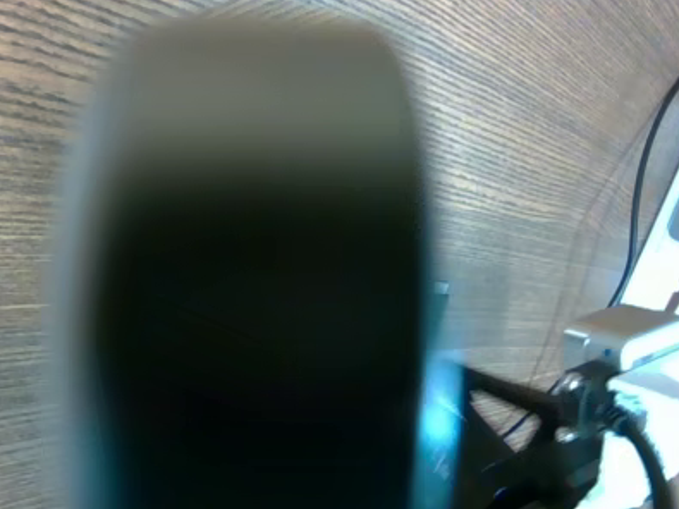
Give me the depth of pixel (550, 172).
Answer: That's 12.8 inches.
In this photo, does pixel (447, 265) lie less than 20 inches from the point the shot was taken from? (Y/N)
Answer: Y
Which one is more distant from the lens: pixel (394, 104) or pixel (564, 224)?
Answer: It would be pixel (564, 224).
